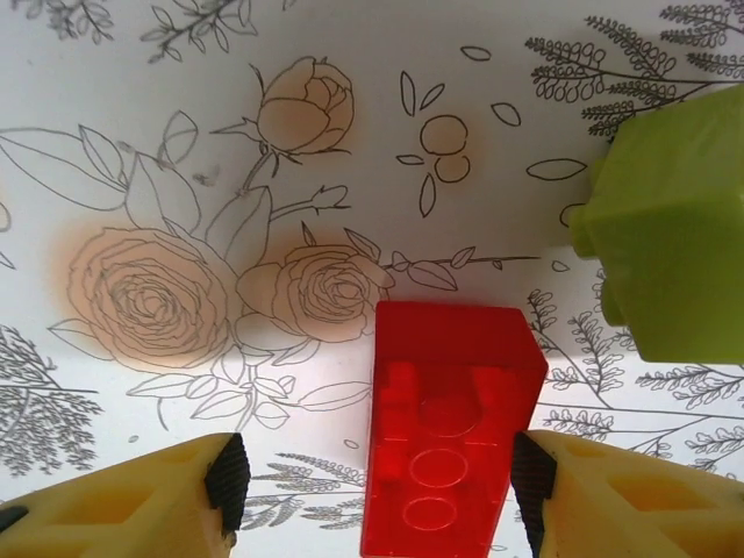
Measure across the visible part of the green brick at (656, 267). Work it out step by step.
Actual size: about 4.3 cm
Edges: (656, 112), (656, 362)
Size in pixels = 362 - 112 = 250 px
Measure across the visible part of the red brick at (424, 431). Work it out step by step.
Actual size: about 2.9 cm
Edges: (370, 428), (514, 438)
Size in pixels = sqrt((514 - 370)^2 + (438 - 428)^2) = 144 px
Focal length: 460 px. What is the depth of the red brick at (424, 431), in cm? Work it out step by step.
Depth = focal length * actual size / size in pixels = 460 * 2.9 / 144 = 9.3 cm
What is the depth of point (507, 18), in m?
0.076
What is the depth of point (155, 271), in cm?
10.0
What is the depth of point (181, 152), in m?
0.087
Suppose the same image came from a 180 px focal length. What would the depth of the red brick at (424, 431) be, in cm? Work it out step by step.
Depth = focal length * actual size / size in pixels = 180 * 2.9 / 144 = 3.6 cm
